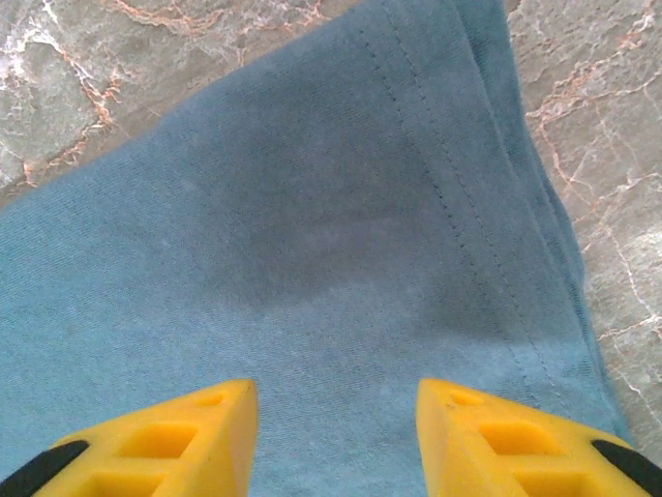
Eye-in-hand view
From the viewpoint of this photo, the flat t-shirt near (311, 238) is 112 millimetres away.
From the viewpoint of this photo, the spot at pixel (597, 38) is 95 millimetres away.
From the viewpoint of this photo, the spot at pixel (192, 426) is 70 millimetres away.
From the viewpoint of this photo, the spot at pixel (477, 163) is 103 millimetres away.
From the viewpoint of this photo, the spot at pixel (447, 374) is 119 millimetres away.
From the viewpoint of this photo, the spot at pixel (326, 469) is 131 millimetres away.
